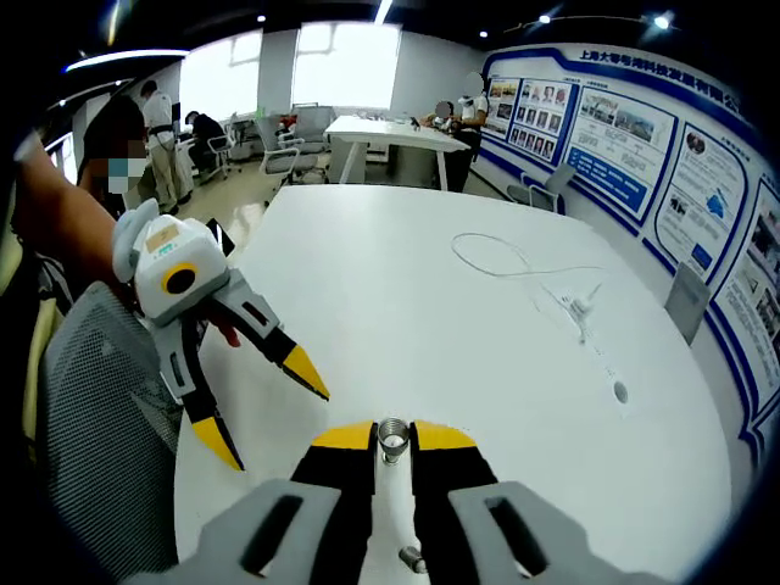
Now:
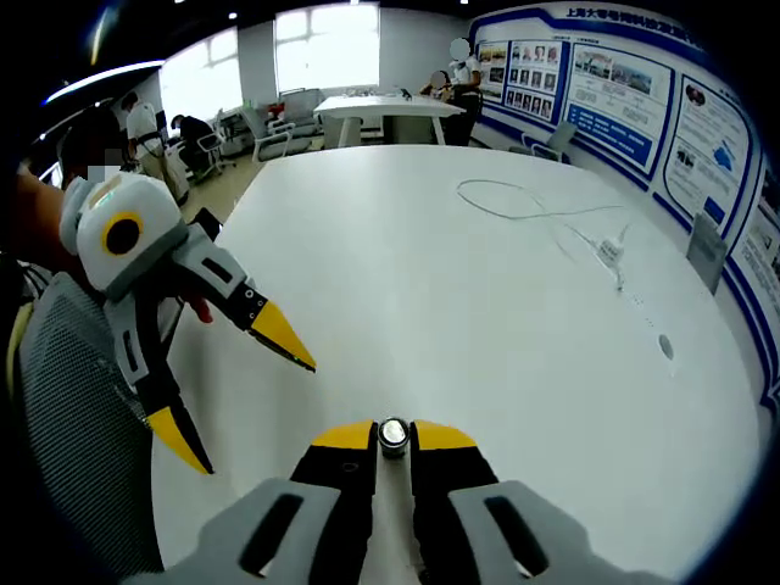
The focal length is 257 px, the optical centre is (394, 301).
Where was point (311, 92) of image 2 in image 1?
[324, 108]
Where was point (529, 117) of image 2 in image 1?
[531, 156]
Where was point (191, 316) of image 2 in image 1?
[216, 334]
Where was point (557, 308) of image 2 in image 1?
[522, 359]
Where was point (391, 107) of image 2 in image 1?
[399, 137]
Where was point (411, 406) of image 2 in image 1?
hidden
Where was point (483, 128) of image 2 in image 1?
[485, 163]
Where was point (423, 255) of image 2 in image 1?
[416, 306]
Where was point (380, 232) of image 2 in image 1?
[382, 281]
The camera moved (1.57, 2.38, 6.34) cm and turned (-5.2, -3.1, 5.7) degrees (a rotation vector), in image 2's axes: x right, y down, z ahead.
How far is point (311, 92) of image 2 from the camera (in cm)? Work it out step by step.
Same point in image 1: (324, 108)
Lens distortion: too large to triangulate
Depth ≈ 221.5 cm
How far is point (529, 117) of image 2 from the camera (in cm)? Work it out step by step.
Same point in image 1: (531, 156)
Lens distortion: too large to triangulate
Depth ≈ 213.3 cm
